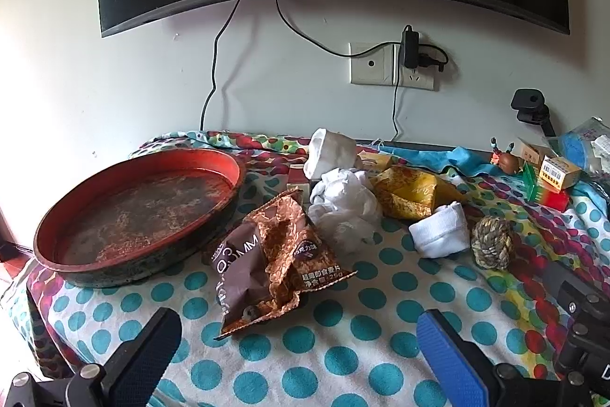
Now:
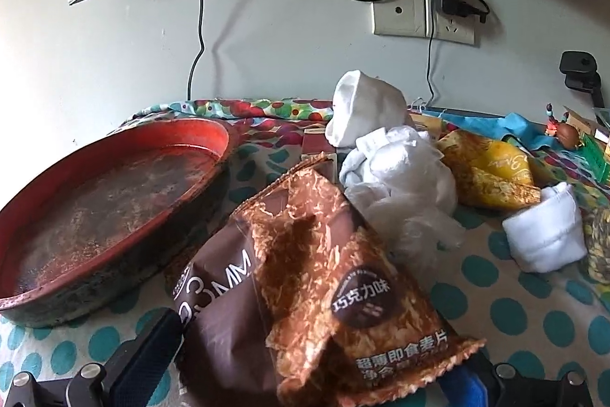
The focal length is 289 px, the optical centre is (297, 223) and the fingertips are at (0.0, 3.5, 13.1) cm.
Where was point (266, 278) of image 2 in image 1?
[266, 245]
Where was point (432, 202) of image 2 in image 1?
[358, 214]
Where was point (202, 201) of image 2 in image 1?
[225, 211]
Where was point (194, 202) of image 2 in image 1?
[221, 211]
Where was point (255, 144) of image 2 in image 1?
[256, 173]
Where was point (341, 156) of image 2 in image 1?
[312, 185]
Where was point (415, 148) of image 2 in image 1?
[348, 184]
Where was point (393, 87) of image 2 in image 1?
[349, 139]
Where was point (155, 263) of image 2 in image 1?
[195, 246]
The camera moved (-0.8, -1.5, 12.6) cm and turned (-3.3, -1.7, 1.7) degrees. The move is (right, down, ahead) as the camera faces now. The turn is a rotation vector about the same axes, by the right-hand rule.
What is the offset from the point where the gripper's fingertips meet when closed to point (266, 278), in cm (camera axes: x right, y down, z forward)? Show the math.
In image 1: (266, 245)
Lens distortion: small
With the camera's turn undone = (266, 245) rotated by (3.3, 1.7, -1.7) degrees = (275, 229)
Parallax in y = 229 − 278 = -49 px
Pixels from centre = 229 − 223 = 6 px
Depth = (focal length × move down − pixels from centre × move ahead) / parallax = (289 × (-1.5) − 6 × 12.6) / (-49) = (-433.5 − 75.6) / (-49) = -509.1 / (-49) = 10.4 cm
Right of the camera = (x − centre x) × depth / focal length = (266 − 297) × 10.4 / 289 = -1.1 cm
Down from the camera = (y − centre y) × depth / focal length = (278 − 223) × 10.4 / 289 = 2.0 cm
Offset = (right, down, depth) − fingertips = (-1.1, 2.0, 10.4) − (0.0, 3.5, 13.1) = (-1.1, -1.5, -2.7) cm
If I closed now, would that point be between the fingertips? no
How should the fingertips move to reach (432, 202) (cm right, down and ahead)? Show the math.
In image 1: (358, 214)
Lens distortion: too large to triangulate
Estimated depth ≈ 15.2 cm
Right of the camera ≈ 7.7 cm
Down from the camera ≈ -1.2 cm
Offset = (right, down, depth) − fingertips = (7.7, -1.2, 15.2) − (0.0, 3.5, 13.1) = (7.7, -4.7, 2.1) cm
If I closed now, would that point be between the fingertips? no
